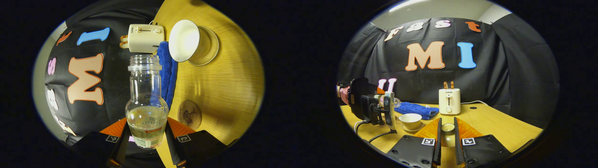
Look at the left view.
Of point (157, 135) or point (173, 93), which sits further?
point (173, 93)

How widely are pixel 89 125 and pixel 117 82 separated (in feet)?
1.506

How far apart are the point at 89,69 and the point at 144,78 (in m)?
0.484

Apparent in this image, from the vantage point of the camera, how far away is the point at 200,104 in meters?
0.135

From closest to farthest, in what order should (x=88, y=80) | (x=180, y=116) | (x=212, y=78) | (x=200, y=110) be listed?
(x=212, y=78) < (x=200, y=110) < (x=180, y=116) < (x=88, y=80)

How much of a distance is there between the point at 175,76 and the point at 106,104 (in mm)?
434

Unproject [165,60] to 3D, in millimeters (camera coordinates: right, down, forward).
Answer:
(51, -82, 222)

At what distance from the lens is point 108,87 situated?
42.8 centimetres

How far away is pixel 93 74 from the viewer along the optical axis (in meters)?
0.387

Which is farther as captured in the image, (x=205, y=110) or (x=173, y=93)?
(x=173, y=93)

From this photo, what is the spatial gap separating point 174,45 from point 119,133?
7.70 inches

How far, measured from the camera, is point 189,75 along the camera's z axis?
175 millimetres

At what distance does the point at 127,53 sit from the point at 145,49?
15.4 cm

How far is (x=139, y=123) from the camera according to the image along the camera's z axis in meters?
0.075

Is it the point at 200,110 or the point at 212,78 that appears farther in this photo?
the point at 200,110

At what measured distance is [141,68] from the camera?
0.074 meters

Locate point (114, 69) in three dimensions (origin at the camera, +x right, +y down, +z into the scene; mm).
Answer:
(-213, -99, 436)

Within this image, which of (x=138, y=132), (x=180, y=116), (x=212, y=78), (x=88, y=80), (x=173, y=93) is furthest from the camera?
(x=88, y=80)

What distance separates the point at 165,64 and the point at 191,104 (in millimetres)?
149

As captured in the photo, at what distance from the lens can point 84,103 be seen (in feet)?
1.210

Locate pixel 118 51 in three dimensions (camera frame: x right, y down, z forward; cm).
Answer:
(-19.7, -23.9, 43.5)

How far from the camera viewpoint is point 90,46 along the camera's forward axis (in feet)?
1.183

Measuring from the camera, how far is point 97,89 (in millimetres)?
399
